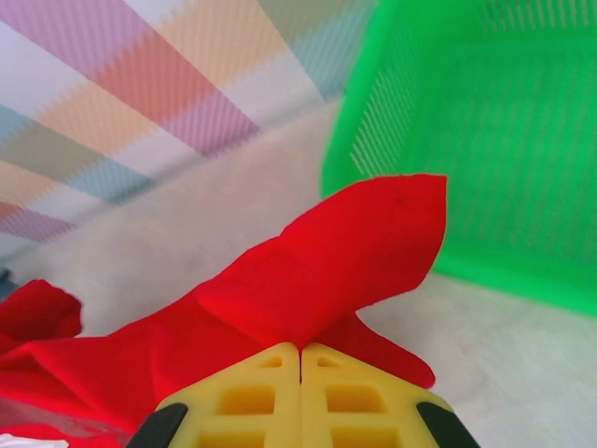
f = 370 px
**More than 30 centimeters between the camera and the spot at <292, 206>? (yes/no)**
yes

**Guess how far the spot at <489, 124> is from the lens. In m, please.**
0.324 meters from the camera.

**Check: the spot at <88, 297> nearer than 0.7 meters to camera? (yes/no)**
yes

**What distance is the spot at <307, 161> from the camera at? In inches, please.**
Roughly 16.0 inches from the viewpoint.

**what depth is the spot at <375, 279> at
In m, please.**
It's roughly 0.104 meters from the lens.

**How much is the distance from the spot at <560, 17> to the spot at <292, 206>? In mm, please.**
Roughly 289 millimeters.

